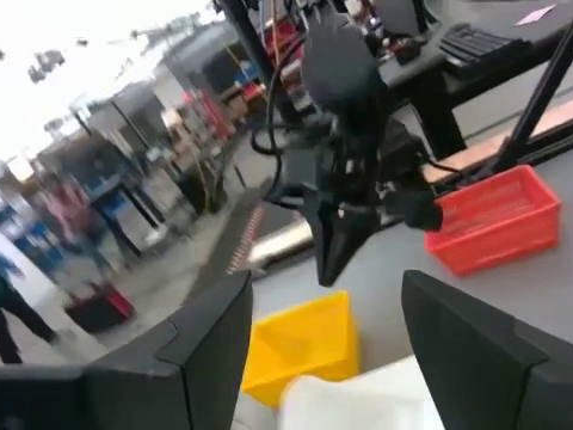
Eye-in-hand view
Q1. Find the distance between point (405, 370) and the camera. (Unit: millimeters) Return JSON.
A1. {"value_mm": 342}

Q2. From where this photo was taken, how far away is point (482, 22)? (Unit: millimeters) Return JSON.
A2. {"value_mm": 1223}

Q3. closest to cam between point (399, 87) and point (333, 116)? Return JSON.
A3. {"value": "point (333, 116)"}

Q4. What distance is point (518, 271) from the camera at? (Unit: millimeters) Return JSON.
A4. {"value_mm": 452}

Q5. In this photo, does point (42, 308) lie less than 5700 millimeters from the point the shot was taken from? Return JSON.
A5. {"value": true}

